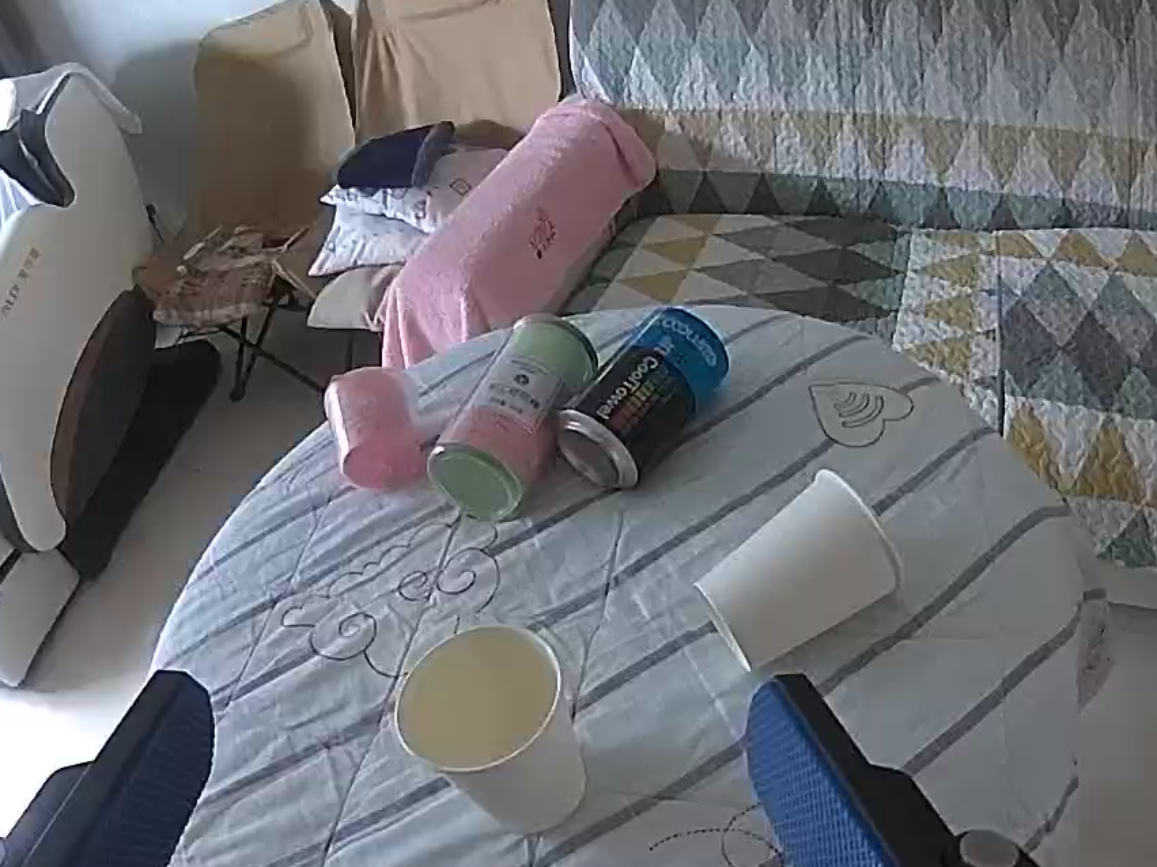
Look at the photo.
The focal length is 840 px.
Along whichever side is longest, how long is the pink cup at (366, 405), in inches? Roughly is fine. approx. 4 in
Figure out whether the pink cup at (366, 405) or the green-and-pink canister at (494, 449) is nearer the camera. the green-and-pink canister
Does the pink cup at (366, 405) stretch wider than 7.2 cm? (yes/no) no
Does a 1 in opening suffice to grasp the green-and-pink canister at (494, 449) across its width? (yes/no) no
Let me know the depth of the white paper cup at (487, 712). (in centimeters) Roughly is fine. approx. 34 cm
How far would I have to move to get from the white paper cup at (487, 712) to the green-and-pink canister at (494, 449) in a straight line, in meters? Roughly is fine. approx. 0.20 m
